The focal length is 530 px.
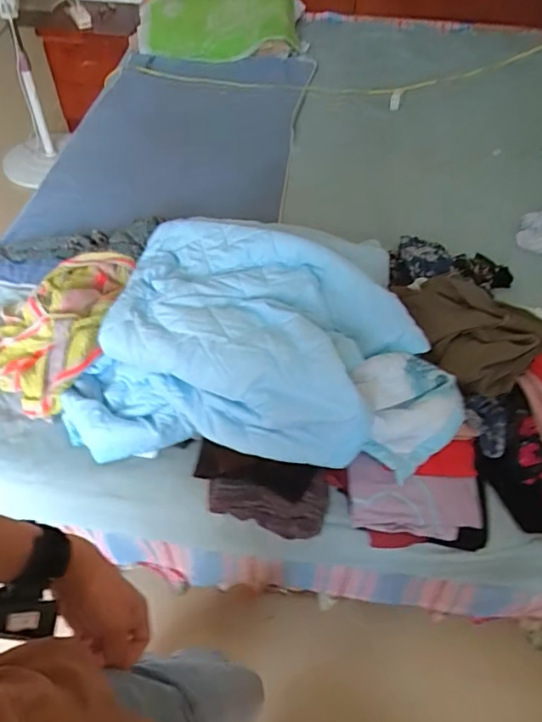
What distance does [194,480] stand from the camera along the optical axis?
93.8cm

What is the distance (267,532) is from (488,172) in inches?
55.36

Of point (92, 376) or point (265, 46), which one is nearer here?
point (92, 376)

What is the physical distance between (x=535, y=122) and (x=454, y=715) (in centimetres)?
166.3

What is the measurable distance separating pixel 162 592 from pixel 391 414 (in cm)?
78.6

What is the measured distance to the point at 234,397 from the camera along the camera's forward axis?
34.13 inches

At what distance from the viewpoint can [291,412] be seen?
851mm

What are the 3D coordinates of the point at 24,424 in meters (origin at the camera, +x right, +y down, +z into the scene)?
(-0.471, 0.121, 1.005)

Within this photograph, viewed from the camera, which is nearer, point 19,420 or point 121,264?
point 19,420

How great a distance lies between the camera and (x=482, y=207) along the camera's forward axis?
173.2 cm

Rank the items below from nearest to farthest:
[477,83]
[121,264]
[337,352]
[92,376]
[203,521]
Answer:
[337,352] < [203,521] < [92,376] < [121,264] < [477,83]

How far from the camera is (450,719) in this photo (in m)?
1.238

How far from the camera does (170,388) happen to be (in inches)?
36.39

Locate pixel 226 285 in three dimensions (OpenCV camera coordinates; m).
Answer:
(-0.080, -0.135, 0.947)

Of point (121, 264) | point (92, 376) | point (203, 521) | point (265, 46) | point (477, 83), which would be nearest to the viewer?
point (203, 521)

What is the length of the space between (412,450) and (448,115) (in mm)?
1341

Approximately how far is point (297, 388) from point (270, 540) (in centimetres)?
29.1

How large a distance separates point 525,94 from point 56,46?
192.8 centimetres

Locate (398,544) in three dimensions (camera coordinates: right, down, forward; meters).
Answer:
(0.214, 0.310, 0.890)

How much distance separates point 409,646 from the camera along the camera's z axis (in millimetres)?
1266

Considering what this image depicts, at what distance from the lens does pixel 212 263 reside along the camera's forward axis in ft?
3.225

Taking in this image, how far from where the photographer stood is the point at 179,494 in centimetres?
93.9

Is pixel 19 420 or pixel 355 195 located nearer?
pixel 19 420
